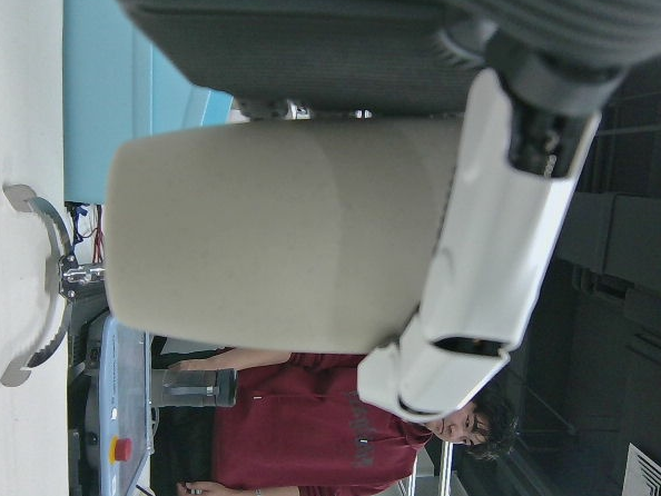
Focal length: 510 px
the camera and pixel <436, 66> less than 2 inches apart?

no

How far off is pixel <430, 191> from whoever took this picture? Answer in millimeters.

101 millimeters

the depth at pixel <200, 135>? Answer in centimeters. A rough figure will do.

11 centimeters

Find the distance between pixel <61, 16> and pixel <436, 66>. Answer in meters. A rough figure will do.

0.55 meters

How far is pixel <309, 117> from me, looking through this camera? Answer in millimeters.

114 millimeters

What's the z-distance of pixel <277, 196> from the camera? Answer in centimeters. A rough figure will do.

10 centimeters

